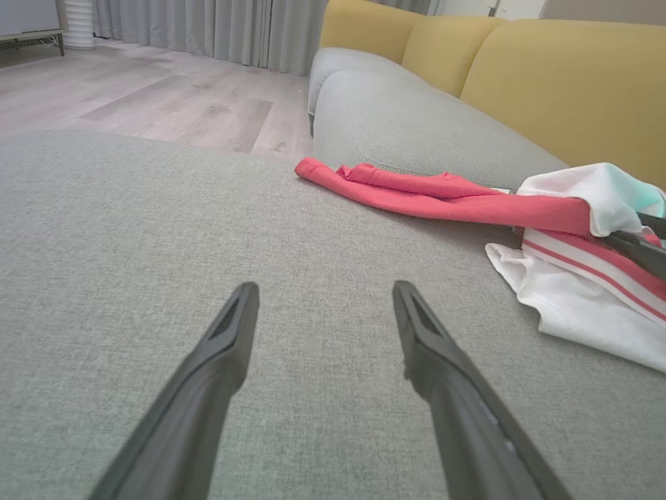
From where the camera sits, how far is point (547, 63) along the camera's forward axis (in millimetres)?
1018

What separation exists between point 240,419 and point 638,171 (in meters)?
0.89

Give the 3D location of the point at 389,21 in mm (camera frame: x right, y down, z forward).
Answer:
(390, -1583, 2400)

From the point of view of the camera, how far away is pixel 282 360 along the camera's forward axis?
160mm

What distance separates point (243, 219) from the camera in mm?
250

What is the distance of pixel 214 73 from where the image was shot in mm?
2594

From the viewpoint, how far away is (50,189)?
0.24 m

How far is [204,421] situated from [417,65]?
246.1cm

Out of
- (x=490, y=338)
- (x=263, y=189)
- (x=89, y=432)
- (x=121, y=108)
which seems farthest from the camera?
(x=121, y=108)

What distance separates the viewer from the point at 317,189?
0.32m

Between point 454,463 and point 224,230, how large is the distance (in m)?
0.20

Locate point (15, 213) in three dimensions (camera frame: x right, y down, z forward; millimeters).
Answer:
(-210, -24, 214)

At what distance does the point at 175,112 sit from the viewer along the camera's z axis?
5.403 ft

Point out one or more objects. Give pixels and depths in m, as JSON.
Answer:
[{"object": "garment", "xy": [433, 198], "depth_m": 0.303}]

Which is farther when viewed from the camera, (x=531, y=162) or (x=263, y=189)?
(x=531, y=162)

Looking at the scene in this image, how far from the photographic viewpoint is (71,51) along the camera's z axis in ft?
7.69

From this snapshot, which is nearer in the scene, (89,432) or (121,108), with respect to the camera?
(89,432)

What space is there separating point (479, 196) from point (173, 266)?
0.799 ft
